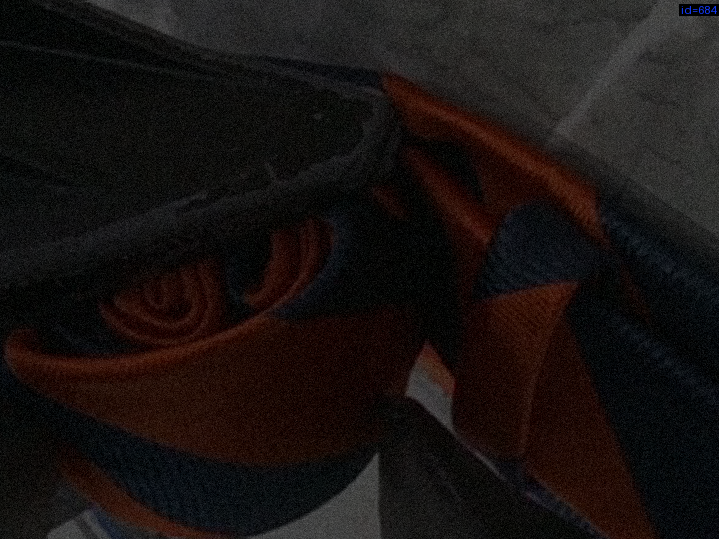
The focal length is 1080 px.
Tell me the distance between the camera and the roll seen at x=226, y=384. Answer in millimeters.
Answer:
122
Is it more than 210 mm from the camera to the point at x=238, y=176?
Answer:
no
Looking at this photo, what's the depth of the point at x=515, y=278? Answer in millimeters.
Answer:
130
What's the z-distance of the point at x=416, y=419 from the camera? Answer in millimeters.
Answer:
130
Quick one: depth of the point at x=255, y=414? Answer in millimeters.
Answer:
125
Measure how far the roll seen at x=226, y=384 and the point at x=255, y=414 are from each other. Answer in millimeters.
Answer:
6
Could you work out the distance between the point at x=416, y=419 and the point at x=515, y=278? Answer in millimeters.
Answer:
20
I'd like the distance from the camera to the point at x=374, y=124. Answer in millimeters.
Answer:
132
